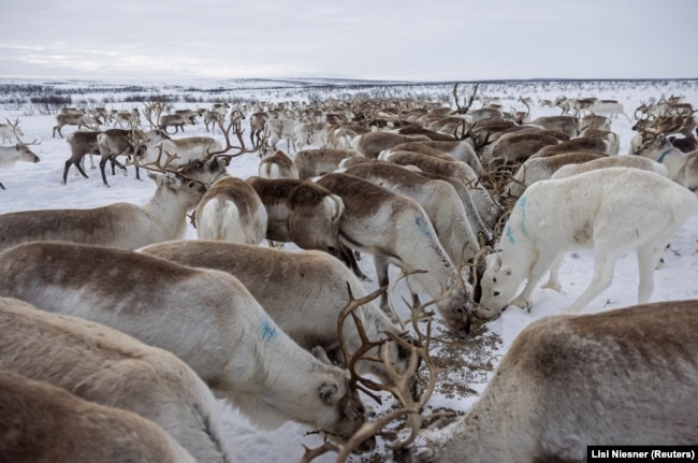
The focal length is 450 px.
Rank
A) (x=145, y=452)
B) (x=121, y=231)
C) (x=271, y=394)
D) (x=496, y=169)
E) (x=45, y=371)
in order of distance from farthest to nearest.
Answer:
(x=496, y=169)
(x=121, y=231)
(x=271, y=394)
(x=45, y=371)
(x=145, y=452)

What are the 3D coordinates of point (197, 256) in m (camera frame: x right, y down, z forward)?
(-1.09, 0.18, 3.21)

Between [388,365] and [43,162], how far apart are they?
15.5 meters

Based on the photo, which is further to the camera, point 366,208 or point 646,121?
point 646,121

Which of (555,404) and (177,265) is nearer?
(555,404)

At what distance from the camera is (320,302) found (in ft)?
10.6

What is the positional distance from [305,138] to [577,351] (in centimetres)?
1637

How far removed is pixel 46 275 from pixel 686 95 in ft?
159

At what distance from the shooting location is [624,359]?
6.51 ft

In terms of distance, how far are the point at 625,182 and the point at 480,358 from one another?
220 cm

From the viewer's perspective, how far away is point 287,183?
17.2 feet

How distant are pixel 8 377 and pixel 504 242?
439 centimetres

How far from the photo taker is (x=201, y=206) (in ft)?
15.4

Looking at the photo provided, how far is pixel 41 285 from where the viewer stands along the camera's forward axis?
8.37 feet

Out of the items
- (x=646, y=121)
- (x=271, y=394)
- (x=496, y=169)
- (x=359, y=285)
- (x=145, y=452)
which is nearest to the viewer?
(x=145, y=452)

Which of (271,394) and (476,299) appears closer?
(271,394)

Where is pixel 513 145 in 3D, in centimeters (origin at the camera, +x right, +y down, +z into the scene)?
(358, -186, 971)

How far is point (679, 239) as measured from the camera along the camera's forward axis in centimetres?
681

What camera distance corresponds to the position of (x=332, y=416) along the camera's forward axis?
100 inches

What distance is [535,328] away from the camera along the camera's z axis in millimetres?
2248

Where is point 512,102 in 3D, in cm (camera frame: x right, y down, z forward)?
(1438, -1132, 3931)

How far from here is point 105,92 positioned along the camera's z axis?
6531 centimetres

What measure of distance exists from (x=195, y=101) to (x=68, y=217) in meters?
48.3
